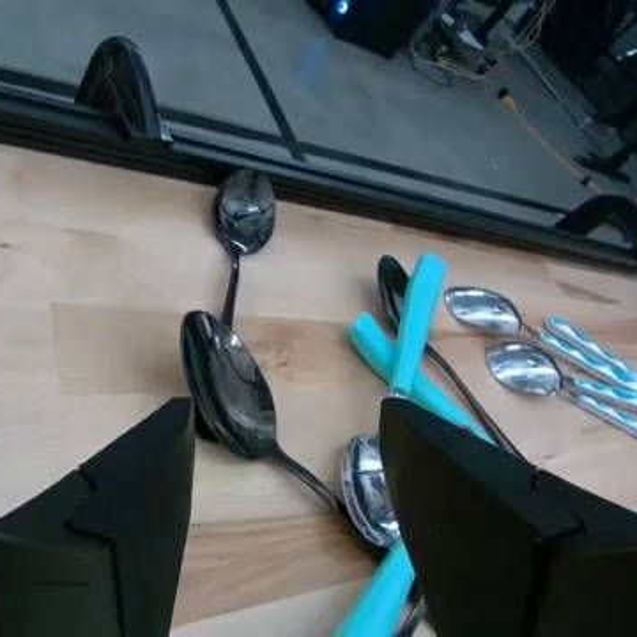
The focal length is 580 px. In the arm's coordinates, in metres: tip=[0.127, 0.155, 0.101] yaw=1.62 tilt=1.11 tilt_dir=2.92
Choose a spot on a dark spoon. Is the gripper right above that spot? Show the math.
Dark spoon: pixel (227, 386)
Going straight down, the gripper lands at: (99, 581)
Gap right in the picture ≈ 0.034 m
Gap up in the picture ≈ 0.072 m
Picture right, in the arm's axes = (cos(yaw), sin(yaw)) = (cos(1.62), sin(1.62)) = (-0.049, 0.999)
Picture up, in the arm's axes = (-sin(yaw), cos(yaw)) = (-0.999, -0.049)
Move = gap right × picture right + gap up × picture up = 0.034 × (-0.049, 0.999) + 0.072 × (-0.999, -0.049) = (-0.074, 0.030) m
New position = tip + move = (0.127, 0.155) + (-0.074, 0.030) = (0.053, 0.185) m
Length of the move = √((-0.074)² + 0.030²) = 0.080 m
Lined up (within 0.02 m)? 0.080 ≥ 0.02, so no
